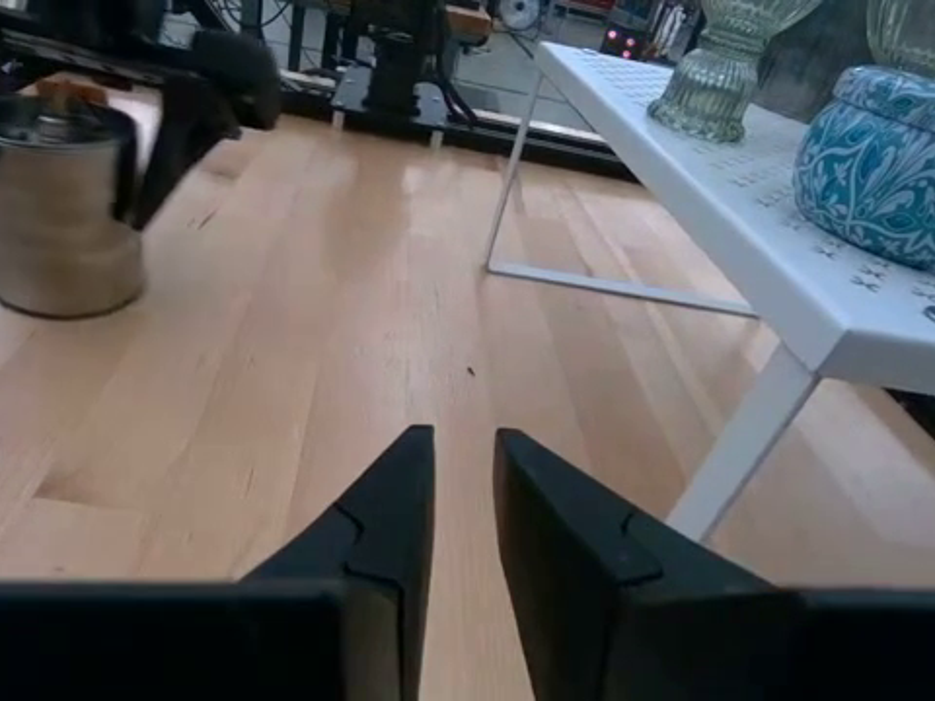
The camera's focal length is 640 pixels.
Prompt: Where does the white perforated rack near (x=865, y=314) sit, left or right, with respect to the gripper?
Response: right

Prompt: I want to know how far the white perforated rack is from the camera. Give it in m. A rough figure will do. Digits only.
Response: 0.13

